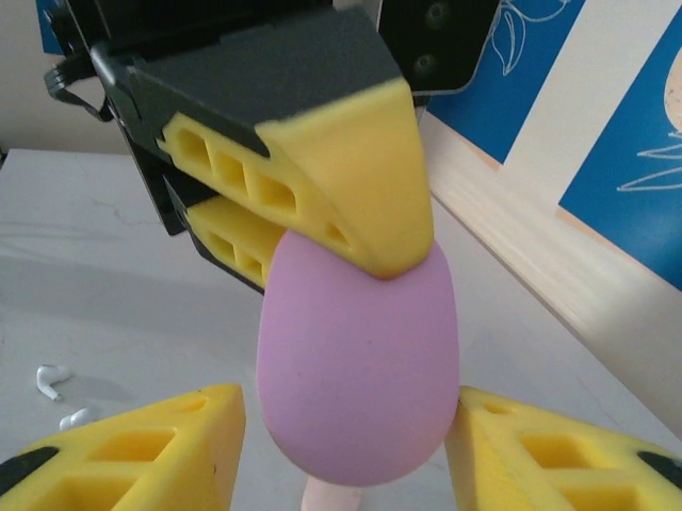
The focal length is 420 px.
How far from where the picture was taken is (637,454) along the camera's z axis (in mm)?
62

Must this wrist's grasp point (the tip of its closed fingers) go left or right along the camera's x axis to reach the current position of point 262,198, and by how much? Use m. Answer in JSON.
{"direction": "left", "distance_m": 0.018}

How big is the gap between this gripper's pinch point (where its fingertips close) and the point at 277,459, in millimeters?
283

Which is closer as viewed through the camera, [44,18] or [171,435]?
[171,435]

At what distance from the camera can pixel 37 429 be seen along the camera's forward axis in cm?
31.1

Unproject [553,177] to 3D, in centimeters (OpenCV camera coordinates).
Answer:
(31.8, -11.3, 61.1)

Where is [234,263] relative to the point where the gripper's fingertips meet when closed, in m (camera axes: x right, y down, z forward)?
(-0.032, -0.031, 0.030)

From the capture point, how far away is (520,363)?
49.9 cm

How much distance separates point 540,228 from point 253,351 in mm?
471

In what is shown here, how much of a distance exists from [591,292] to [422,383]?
59.0 centimetres

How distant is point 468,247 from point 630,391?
0.298m

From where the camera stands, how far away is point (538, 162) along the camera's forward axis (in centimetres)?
63.4

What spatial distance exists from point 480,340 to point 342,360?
480 millimetres

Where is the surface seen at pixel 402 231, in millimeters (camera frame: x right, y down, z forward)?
(13, -4, 81)

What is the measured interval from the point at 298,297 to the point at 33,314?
1.375 feet

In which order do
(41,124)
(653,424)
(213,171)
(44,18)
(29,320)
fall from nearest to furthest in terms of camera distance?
1. (213,171)
2. (29,320)
3. (653,424)
4. (44,18)
5. (41,124)

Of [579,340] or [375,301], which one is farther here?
[579,340]

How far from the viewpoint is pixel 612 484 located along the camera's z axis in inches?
2.24

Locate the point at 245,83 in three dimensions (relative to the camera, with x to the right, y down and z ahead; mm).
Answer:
(-18, -34, 82)

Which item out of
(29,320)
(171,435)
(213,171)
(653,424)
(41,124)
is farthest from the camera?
(41,124)

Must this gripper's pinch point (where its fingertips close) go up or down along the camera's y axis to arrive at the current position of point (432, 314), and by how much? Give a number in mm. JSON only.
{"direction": "up", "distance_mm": 22}

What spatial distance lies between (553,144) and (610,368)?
0.323 meters

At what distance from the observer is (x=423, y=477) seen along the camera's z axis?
1.165 ft

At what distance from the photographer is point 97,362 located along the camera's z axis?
368 millimetres

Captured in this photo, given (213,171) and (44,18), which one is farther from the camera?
(44,18)

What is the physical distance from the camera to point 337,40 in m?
0.089

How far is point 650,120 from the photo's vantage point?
49.4 cm
